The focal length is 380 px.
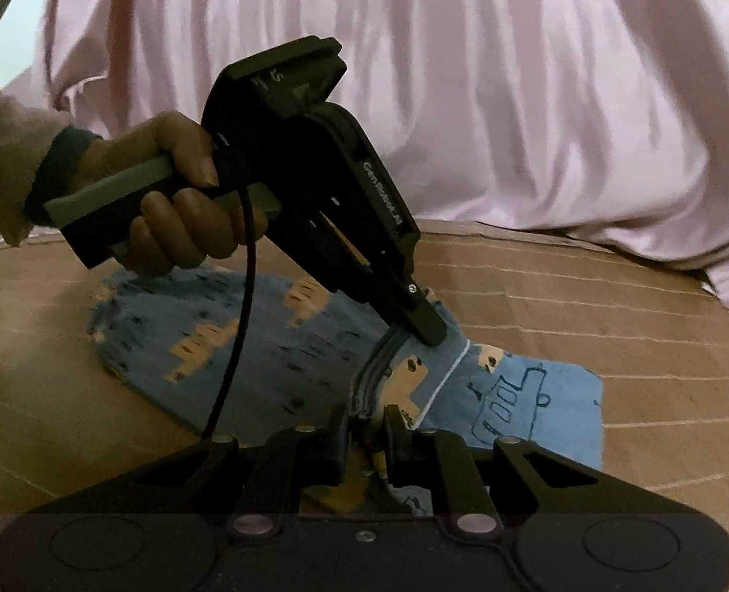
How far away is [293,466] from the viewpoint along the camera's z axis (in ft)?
0.243

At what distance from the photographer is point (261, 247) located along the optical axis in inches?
19.68

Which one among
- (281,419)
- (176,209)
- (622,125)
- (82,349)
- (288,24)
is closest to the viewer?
(176,209)

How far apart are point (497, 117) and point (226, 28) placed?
438mm

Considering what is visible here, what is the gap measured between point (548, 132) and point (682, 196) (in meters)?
0.227

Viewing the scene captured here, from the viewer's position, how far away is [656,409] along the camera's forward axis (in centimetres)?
23.9

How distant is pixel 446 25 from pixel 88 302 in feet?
1.917

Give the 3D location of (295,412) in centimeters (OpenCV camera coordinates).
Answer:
(-4.6, 7.8, 24.5)

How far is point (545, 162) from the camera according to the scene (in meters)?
0.494

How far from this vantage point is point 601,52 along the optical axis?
0.382 m

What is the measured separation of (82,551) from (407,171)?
1.829ft

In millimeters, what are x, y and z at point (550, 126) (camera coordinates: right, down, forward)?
(266, -250, 467)

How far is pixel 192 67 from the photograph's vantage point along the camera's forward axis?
472mm

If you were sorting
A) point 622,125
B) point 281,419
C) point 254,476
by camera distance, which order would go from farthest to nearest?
point 622,125
point 281,419
point 254,476

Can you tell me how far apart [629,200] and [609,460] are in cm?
41.3

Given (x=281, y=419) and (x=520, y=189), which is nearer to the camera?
(x=281, y=419)

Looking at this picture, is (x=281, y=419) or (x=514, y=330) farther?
(x=514, y=330)

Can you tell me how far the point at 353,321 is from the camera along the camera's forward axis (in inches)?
13.25

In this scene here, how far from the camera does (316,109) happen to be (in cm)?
16.7

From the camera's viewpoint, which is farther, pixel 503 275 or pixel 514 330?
pixel 503 275

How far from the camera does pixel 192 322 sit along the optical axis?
341 mm

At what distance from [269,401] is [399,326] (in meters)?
0.111

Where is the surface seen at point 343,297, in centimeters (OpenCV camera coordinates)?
(-2.1, 0.1, 37.6)
